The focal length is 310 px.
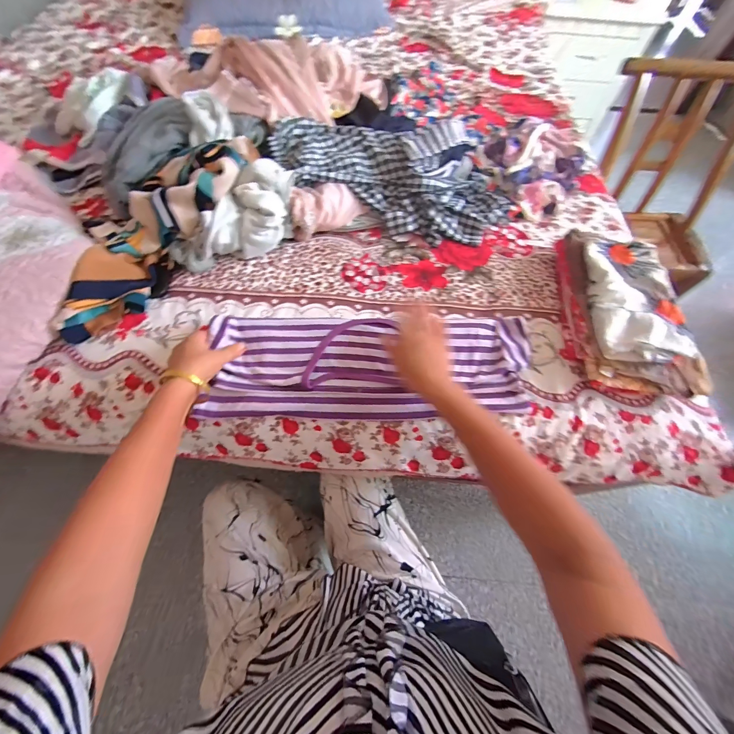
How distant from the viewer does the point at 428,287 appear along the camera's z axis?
0.56 metres

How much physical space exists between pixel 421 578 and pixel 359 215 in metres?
0.63

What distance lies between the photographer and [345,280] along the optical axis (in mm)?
568

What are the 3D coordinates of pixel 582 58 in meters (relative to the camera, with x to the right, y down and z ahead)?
(0.882, -1.258, 1.268)

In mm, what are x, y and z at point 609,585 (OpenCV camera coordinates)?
(194, 175, 248)

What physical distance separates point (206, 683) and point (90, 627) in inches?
10.48

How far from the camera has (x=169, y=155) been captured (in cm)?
59.3

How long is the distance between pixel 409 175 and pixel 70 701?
30.00 inches

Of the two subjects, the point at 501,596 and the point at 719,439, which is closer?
the point at 719,439

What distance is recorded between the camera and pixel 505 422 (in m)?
0.45

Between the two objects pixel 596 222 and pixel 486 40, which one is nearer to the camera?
pixel 596 222

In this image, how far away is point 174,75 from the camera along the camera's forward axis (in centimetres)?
66.3

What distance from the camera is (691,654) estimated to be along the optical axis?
71.3cm

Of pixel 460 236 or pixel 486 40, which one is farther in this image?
pixel 486 40

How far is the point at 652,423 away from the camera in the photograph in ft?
1.48

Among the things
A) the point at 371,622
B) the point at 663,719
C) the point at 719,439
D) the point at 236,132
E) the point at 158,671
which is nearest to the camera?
the point at 663,719

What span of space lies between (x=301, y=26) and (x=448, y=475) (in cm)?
139.0

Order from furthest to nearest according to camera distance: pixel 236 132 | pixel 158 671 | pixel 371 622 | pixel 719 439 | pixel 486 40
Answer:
pixel 486 40 > pixel 158 671 > pixel 236 132 > pixel 719 439 > pixel 371 622

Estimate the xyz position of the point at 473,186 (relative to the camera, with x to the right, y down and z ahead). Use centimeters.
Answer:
(22.5, -38.1, 65.5)

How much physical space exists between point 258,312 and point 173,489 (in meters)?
0.62

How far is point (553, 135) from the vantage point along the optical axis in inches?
29.67

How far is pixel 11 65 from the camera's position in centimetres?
83.4

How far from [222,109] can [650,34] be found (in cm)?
169.9
